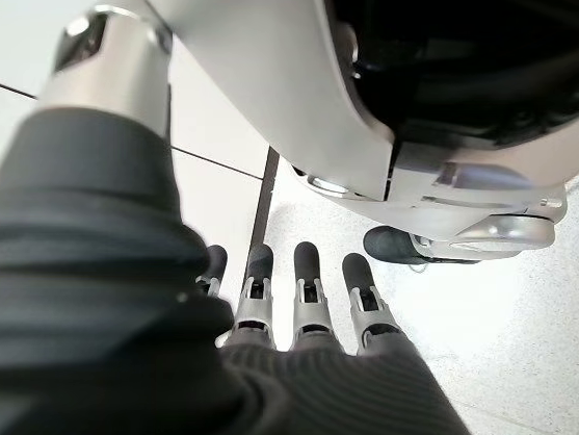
Operator: Between pixel (541, 275) and pixel (1, 358), which is at greater depth?
Robot: pixel (541, 275)
Operator: Which is closer: pixel (267, 180), pixel (128, 2)?
Robot: pixel (128, 2)
Operator: Could you check if pixel (405, 310) is closer to the camera than 100 cm? Reply YES or NO.
Robot: YES.
Operator: i need the depth for pixel (546, 305)
I need it in centimeters. Leave out the unit.
Robot: 51.7
